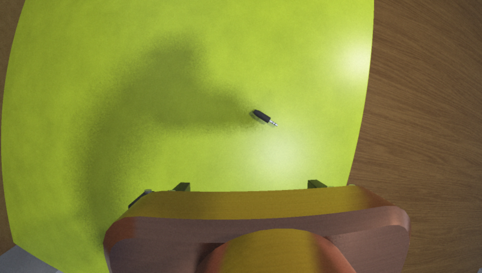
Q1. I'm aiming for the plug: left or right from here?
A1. Right

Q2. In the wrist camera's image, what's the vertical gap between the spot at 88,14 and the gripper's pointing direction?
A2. Up 23.5 centimeters

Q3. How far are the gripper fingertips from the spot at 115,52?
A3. About 30.6 centimeters

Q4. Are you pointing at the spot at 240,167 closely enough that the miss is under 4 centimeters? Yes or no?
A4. Yes

